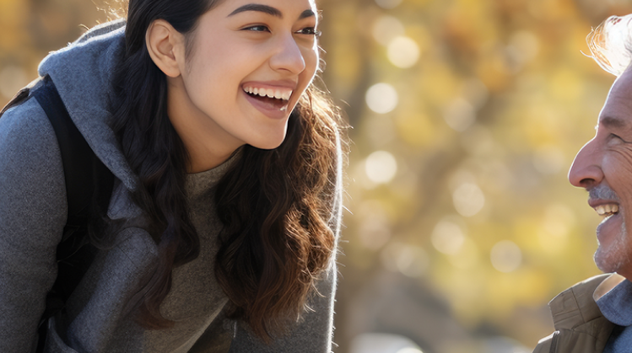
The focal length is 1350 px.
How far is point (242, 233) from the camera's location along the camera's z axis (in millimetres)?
2381

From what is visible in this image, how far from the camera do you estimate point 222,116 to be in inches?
88.8

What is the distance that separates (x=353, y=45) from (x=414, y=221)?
0.95m

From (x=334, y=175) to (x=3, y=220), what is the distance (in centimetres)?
64

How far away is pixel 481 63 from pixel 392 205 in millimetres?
1594

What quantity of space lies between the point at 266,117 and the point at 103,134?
0.27 metres

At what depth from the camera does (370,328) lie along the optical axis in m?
19.1

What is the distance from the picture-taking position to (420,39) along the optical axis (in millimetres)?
6420

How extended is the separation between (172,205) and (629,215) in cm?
76

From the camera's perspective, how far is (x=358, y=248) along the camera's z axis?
7.15 meters

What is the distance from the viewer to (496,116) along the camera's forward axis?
22.7ft

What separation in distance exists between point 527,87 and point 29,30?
2694mm

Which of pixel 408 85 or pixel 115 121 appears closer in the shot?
pixel 115 121

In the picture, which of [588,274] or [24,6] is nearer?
[24,6]

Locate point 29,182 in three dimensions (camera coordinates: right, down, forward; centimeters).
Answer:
(-45, 1, 218)

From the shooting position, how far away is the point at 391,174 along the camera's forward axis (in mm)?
7289

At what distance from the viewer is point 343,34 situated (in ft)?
22.0

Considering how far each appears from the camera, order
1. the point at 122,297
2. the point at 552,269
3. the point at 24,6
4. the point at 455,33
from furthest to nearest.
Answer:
the point at 552,269, the point at 24,6, the point at 455,33, the point at 122,297

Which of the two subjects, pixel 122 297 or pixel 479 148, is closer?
pixel 122 297

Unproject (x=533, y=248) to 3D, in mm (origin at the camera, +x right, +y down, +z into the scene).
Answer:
(1387, 460, 8518)

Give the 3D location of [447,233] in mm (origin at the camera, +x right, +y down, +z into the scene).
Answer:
(839, 365, 8556)

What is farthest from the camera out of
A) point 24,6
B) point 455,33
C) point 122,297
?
point 24,6

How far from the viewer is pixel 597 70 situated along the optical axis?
20.1 feet
